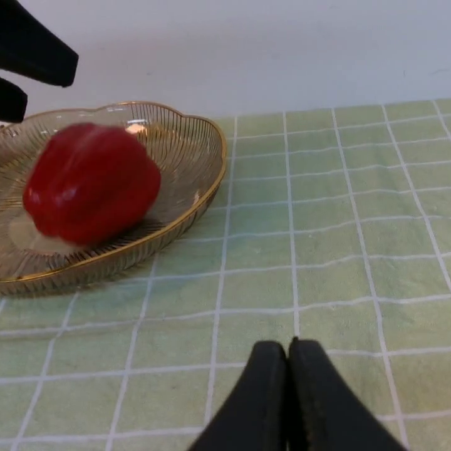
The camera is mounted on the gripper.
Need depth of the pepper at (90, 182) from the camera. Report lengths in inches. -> about 14.3 inches
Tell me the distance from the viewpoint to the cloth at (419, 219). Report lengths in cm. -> about 40.9 centimetres
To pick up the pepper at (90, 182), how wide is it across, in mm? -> about 92 millimetres
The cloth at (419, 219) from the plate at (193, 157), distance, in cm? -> about 18.7 centimetres
